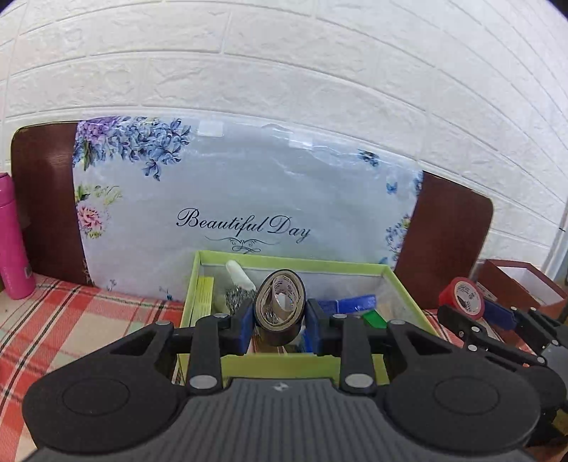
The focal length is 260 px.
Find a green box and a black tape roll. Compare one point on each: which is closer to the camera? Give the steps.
Green box: pixel (324, 276), depth: about 36.5 cm
Black tape roll: pixel (279, 323), depth: about 13.2 cm
Depths: 13.2 < 36.5
Answer: black tape roll
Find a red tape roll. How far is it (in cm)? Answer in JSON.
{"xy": [462, 294], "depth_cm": 19.4}
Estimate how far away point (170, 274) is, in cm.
34.9
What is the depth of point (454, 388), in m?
0.048
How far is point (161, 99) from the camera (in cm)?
26.8
